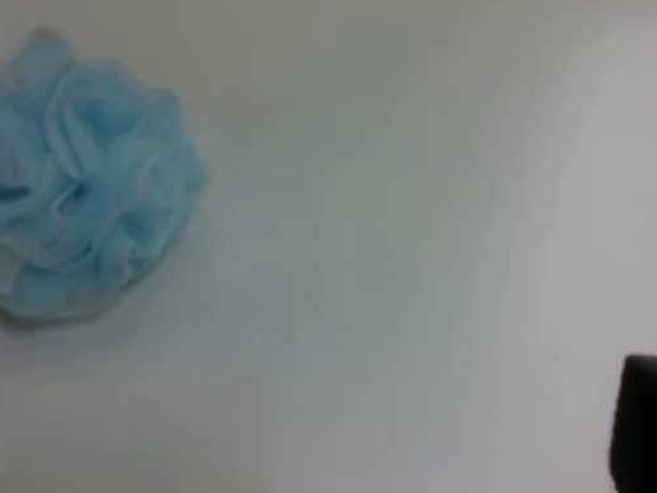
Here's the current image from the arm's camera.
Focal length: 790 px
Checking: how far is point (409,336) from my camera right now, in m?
0.410 m
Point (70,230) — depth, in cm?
35.0 cm
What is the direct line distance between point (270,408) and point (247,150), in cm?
17.1 cm
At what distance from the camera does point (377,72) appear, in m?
0.523 m
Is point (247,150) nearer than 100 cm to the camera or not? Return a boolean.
true
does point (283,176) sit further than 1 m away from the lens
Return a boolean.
false
